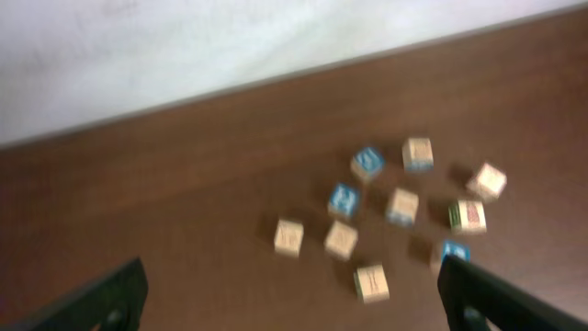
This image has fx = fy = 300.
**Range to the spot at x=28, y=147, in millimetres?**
It's about 449 millimeters away.

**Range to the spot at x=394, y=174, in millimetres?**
It's about 427 millimeters away.

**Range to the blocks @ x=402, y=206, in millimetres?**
It's about 377 millimeters away.

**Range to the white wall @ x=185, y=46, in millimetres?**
It's about 383 millimeters away.

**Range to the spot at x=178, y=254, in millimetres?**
It's about 388 millimeters away.

